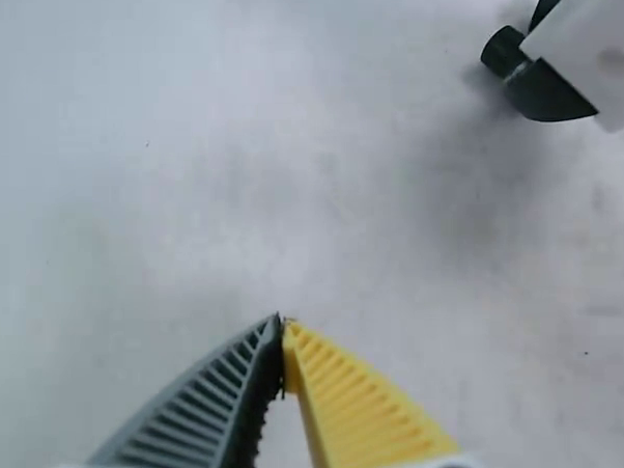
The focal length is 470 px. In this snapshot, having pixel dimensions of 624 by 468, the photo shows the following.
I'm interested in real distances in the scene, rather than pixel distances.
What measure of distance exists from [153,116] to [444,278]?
5.87 inches

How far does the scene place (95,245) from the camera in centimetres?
19.7

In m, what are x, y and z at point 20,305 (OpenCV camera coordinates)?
(-0.119, 0.029, 0.190)

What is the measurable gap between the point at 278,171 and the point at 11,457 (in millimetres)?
146

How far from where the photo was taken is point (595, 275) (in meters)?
0.17

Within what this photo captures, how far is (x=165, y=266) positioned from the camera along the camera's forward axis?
19.0cm

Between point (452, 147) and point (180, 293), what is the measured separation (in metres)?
0.12

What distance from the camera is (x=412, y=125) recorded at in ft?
0.65

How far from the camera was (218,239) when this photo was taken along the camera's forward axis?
19.1 cm

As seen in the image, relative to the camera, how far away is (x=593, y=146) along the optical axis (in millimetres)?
183

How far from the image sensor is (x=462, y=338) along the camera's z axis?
0.17 meters

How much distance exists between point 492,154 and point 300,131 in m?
0.08

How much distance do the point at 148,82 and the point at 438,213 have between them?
151mm

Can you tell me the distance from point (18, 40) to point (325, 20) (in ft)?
0.54

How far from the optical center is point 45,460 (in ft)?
0.54

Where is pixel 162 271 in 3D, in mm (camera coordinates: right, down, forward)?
(-61, 15, 189)

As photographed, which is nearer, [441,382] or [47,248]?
[441,382]

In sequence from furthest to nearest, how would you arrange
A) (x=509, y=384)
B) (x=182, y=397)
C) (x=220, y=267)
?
1. (x=220, y=267)
2. (x=509, y=384)
3. (x=182, y=397)

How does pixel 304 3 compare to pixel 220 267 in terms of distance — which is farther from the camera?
pixel 304 3

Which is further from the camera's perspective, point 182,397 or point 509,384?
point 509,384

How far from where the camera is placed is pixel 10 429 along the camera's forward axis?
0.563 feet

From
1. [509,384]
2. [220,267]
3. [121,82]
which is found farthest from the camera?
[121,82]

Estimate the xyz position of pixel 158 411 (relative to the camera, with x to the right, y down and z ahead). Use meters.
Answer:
(-0.030, 0.034, 0.090)
